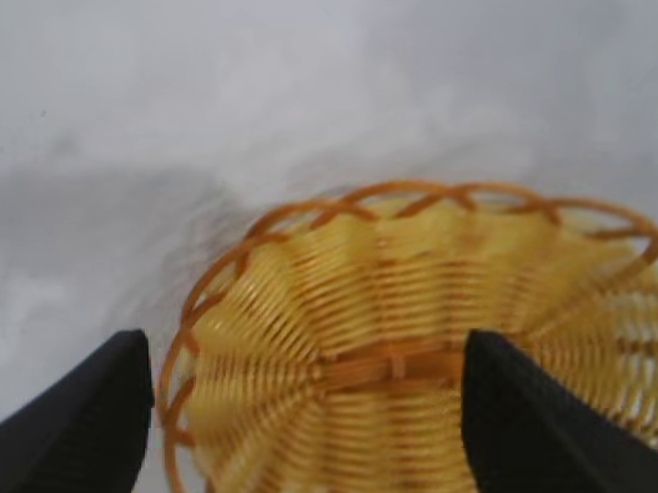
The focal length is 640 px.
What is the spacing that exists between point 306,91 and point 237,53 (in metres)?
0.027

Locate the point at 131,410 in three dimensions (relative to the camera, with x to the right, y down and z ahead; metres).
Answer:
(-0.033, 0.028, 0.110)

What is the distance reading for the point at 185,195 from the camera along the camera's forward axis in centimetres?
21.6

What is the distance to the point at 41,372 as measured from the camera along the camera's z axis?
0.210 m

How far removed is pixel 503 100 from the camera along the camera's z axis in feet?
0.738

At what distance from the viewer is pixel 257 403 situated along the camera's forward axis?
0.201 metres

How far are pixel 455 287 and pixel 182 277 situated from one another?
3.47 inches

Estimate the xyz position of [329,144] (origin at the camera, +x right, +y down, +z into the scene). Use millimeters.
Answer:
(0, -35, 222)

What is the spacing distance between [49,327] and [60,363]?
0.041ft

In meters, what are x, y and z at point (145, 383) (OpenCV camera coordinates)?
(-0.033, 0.025, 0.117)

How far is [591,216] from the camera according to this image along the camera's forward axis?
0.215m

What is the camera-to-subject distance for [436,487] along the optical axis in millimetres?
207

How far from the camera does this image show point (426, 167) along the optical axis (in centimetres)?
22.3

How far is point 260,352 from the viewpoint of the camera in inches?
7.93

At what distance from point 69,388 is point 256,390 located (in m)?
0.109

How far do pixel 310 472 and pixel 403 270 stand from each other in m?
0.070

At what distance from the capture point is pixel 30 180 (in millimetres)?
212

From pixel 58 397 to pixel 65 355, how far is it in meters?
0.126
